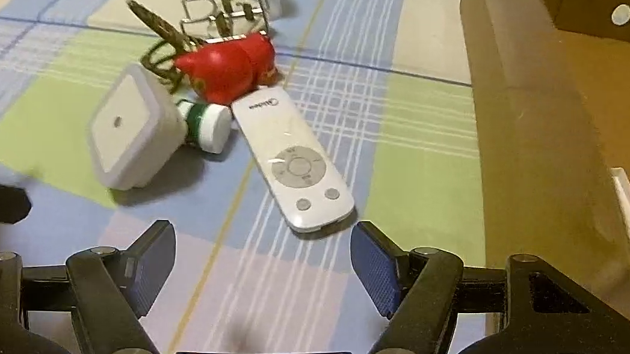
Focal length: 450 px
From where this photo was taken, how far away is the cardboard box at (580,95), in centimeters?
Roughly 13.4 centimeters
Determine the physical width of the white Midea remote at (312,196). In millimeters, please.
Roughly 41 millimeters
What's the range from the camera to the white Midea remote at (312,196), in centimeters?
Roughly 25.4 centimeters
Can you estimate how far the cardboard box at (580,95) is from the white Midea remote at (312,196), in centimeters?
Roughly 15.7 centimeters
